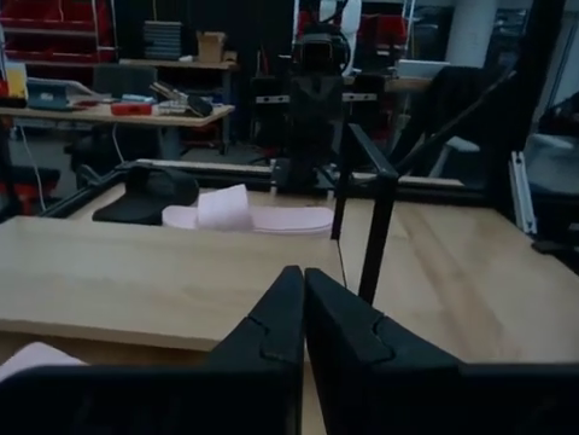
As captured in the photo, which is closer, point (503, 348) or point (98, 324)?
point (98, 324)

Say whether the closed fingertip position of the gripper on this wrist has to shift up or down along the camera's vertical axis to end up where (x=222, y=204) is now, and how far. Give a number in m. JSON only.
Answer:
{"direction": "up", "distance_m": 0.037}

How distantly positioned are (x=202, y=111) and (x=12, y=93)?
114.8 centimetres

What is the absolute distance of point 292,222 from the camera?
22.01 inches

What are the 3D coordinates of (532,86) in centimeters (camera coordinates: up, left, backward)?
(22.0, -40.7, -67.6)

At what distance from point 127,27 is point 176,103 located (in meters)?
2.920

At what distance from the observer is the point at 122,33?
4393mm

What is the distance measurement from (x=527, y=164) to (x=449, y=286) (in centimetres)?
41.4

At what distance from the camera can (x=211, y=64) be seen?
4.290m

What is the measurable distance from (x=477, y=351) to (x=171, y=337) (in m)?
0.279

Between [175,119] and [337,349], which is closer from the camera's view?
[337,349]

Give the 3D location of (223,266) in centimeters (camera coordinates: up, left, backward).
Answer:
(-5.0, 6.7, -39.4)

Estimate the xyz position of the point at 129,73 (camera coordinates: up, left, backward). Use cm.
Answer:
(99.5, 110.6, -263.6)

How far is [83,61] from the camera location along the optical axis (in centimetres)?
429.2

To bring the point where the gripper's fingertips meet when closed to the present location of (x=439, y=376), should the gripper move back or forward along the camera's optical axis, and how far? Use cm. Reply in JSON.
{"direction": "back", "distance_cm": 7.1}

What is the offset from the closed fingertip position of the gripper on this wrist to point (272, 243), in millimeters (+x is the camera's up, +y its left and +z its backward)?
(-10, 25, -345)

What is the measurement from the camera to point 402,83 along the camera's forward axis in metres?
2.351

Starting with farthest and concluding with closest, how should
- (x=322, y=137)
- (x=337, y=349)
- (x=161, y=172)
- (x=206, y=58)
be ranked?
(x=206, y=58)
(x=322, y=137)
(x=161, y=172)
(x=337, y=349)

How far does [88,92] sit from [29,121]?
1.562ft

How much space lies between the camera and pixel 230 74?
447.2cm

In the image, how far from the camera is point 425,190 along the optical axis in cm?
78.7

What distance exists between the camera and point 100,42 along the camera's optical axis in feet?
14.027

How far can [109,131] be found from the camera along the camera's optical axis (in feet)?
8.378

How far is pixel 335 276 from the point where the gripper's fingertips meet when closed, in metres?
0.296

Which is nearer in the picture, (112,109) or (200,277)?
(200,277)

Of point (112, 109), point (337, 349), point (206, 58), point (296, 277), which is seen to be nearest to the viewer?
point (337, 349)

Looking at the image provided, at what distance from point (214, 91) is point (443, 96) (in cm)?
309.0
